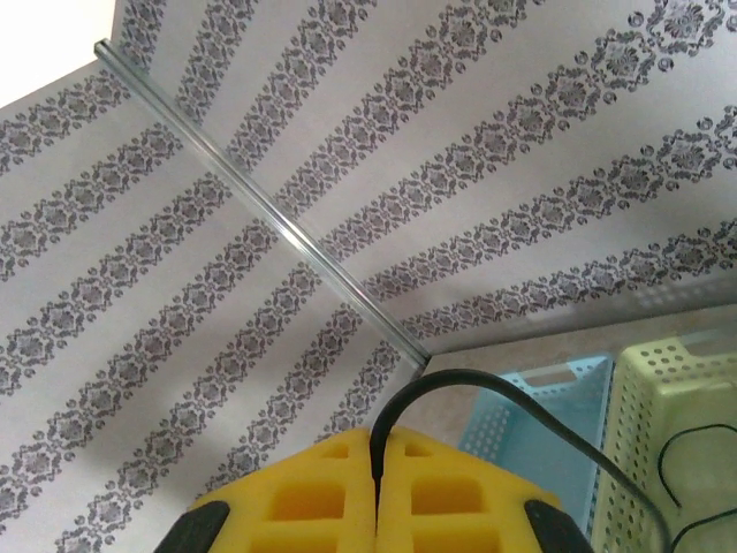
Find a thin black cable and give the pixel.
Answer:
(461, 375)

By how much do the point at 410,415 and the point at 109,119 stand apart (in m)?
0.835

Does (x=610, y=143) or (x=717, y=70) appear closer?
(x=717, y=70)

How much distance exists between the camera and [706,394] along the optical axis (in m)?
0.507

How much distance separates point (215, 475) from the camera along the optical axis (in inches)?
32.15

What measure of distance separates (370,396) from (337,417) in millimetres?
94

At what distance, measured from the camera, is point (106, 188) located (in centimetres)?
83.5

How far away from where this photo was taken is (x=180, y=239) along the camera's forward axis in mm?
881

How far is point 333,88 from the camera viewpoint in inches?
27.19

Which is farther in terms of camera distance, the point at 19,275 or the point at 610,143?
the point at 19,275

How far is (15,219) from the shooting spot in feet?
2.459

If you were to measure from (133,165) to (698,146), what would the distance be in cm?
90.3

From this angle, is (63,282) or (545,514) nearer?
(545,514)

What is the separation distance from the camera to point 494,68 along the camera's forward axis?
545mm

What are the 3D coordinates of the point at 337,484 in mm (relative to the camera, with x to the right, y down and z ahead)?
(-5, 31, 70)

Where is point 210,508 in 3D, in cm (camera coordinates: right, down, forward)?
(-2.2, 3.1, 6.2)

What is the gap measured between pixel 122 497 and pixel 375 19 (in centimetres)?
82.1

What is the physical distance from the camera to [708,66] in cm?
43.8
